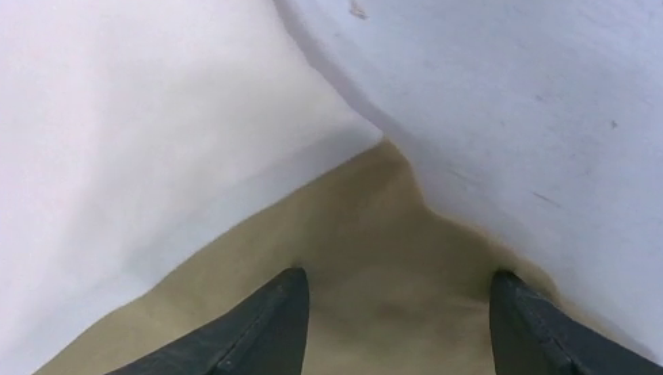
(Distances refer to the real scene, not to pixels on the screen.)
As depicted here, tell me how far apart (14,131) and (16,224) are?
0.078 feet

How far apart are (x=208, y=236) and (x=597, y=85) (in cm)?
9.8

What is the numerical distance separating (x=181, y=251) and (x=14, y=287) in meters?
0.043

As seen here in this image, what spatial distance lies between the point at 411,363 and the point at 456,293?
2.5cm

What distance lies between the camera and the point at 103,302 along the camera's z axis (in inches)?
6.20

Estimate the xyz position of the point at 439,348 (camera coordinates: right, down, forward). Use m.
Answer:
(0.030, 0.044, 0.158)

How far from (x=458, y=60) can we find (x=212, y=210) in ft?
0.221

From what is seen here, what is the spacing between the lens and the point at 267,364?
104 mm

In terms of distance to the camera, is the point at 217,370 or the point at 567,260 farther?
the point at 567,260

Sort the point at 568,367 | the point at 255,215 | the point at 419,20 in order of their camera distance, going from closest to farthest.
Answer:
the point at 568,367
the point at 419,20
the point at 255,215

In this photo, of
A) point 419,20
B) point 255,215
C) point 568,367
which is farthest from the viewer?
point 255,215

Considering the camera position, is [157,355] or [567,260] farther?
[567,260]

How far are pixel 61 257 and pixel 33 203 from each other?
15 millimetres

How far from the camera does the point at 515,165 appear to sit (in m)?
0.136

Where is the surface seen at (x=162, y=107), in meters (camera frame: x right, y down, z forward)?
(-0.036, -0.017, 0.134)

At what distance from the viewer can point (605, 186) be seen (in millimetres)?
137

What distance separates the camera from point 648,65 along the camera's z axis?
12.4 centimetres

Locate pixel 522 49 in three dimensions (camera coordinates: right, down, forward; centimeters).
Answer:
(4.1, -3.0, 12.4)

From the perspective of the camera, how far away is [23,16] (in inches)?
4.99

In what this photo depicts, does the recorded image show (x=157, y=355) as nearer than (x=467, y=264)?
Yes

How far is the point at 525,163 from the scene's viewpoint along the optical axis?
136 millimetres

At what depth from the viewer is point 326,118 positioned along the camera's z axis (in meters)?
0.133

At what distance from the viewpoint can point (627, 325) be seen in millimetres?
156
